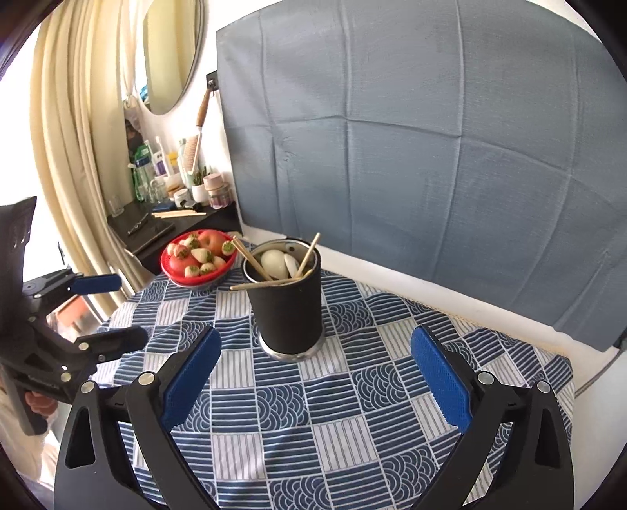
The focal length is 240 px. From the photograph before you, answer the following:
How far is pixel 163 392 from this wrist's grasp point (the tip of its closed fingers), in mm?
85

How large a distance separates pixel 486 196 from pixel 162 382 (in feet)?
1.47

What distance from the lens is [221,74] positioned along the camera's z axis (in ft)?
1.52

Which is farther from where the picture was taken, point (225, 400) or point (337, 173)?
point (337, 173)

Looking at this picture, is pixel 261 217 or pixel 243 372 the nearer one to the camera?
pixel 243 372

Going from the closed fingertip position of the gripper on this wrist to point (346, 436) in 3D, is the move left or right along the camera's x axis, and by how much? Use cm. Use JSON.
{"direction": "right", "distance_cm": 4.4}

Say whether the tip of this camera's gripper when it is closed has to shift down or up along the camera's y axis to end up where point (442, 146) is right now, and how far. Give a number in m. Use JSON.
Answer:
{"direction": "up", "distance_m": 0.220}

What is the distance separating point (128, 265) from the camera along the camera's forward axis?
2.952ft

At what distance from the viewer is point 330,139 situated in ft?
1.40

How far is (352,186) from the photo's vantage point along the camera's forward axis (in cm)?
46.0

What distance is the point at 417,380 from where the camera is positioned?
31.6cm

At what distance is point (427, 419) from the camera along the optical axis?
0.859 ft

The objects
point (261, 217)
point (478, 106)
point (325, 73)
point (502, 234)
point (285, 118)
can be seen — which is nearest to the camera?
point (478, 106)

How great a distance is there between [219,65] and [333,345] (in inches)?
28.49

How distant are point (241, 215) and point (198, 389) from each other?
697 millimetres

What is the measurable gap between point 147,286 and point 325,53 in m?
0.66

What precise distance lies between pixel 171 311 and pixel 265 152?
42.7 centimetres

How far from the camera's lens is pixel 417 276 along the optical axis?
487mm

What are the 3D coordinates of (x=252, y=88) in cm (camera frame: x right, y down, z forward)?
(-14.2, -40.3, 44.9)

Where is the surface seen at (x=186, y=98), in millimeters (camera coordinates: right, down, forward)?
(-415, -534, 579)

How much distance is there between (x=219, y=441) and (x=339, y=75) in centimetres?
62.2

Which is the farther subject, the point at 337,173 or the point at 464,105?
the point at 337,173

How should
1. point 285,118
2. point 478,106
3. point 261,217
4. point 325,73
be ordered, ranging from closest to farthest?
1. point 478,106
2. point 325,73
3. point 285,118
4. point 261,217

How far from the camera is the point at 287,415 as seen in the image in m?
0.29

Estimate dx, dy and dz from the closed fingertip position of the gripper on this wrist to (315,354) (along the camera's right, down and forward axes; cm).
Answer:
(0.4, 11.5, 24.4)

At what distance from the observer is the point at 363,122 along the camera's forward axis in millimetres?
371

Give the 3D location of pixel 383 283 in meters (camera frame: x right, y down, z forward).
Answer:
(0.161, 0.050, 0.531)
